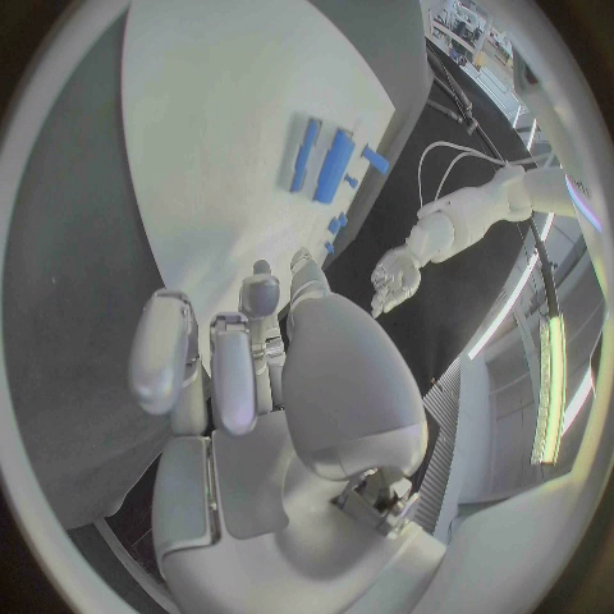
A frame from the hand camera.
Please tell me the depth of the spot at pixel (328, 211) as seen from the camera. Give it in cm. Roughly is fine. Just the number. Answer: 27
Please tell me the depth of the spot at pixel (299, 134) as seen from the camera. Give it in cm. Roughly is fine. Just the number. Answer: 11
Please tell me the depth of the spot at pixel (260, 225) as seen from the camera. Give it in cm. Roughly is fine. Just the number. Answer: 16
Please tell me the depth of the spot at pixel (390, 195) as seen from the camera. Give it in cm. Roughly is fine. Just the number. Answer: 65
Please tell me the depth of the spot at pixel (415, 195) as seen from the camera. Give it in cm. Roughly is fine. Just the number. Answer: 59
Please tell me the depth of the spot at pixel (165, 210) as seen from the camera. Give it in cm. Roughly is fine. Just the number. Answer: 7
